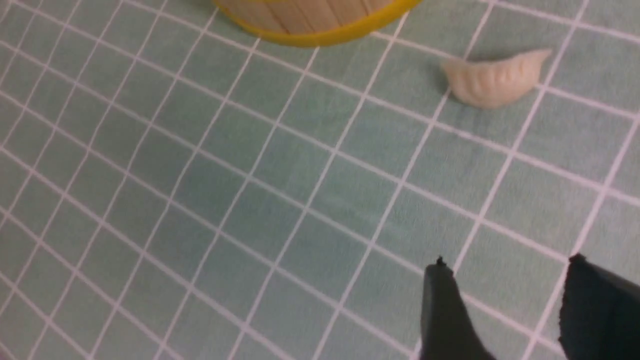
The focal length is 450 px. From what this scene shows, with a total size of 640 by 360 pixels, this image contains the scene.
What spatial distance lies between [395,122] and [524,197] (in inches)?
3.43

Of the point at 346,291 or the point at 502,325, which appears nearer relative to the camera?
the point at 502,325

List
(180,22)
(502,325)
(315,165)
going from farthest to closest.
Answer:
(180,22) → (315,165) → (502,325)

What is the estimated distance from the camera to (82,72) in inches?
15.44

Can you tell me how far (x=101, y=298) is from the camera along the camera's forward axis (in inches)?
12.98

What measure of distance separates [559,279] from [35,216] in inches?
14.99

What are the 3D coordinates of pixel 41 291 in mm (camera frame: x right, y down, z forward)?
(-215, 83, 350)

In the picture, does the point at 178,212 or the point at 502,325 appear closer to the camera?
the point at 502,325

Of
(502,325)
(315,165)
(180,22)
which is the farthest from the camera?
(180,22)

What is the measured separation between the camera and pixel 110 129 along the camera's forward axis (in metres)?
0.365

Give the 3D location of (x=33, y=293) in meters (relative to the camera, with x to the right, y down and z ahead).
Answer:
(-0.223, 0.085, 0.353)

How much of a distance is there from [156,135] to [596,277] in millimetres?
314

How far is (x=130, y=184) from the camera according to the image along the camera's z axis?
34.5 cm

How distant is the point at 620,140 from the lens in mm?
241

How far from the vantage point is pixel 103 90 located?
1.242ft

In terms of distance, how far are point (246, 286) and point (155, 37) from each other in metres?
0.222

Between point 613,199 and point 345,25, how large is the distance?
186 millimetres

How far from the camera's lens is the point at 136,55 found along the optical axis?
1.233ft

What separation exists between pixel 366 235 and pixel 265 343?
9.1 centimetres

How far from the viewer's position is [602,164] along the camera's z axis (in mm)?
241

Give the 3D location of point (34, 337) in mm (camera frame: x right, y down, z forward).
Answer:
(-216, 115, 343)

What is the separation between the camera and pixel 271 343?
0.915 ft

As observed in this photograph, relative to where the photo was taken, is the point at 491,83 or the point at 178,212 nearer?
the point at 491,83
